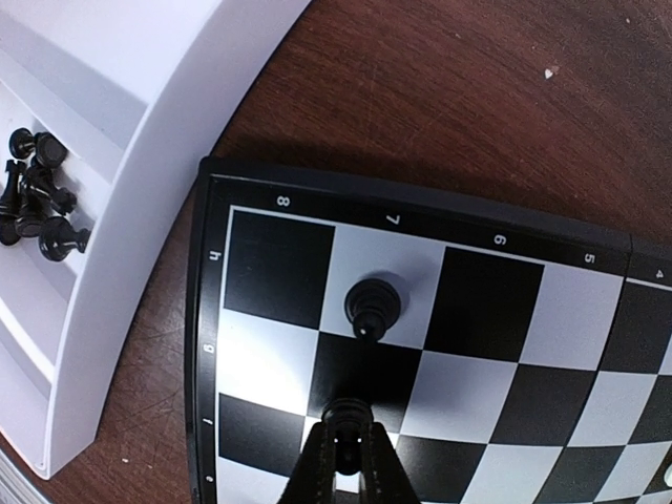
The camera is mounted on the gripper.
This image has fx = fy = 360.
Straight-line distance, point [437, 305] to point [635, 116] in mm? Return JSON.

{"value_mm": 107}

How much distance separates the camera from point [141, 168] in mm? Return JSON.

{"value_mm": 87}

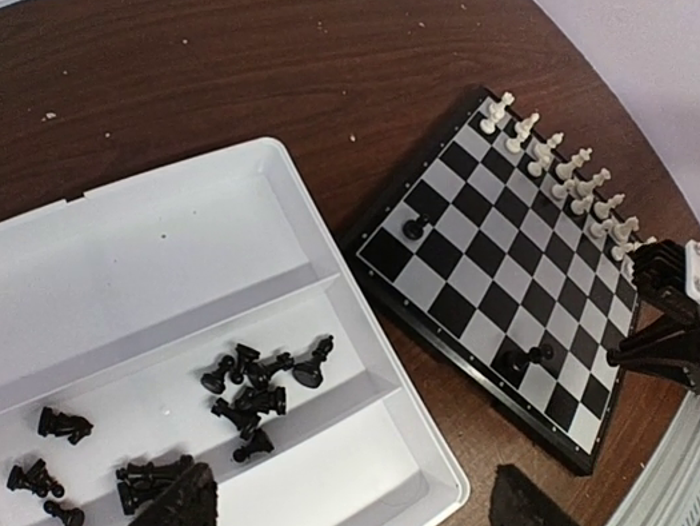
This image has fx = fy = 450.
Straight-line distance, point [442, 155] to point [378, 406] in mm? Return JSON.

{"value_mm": 217}

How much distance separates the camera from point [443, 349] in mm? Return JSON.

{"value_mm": 306}

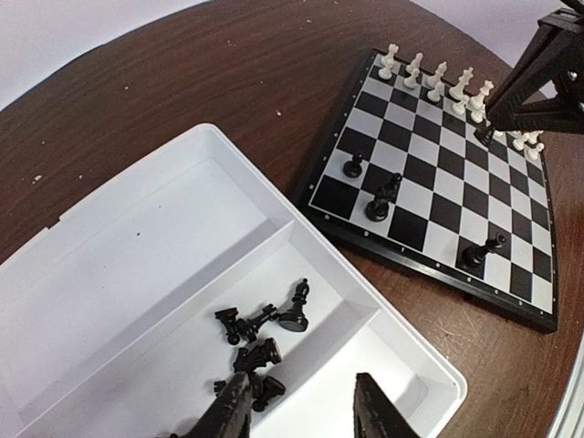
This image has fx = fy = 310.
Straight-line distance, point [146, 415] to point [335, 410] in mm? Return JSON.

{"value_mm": 126}

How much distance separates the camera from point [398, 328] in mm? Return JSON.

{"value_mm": 179}

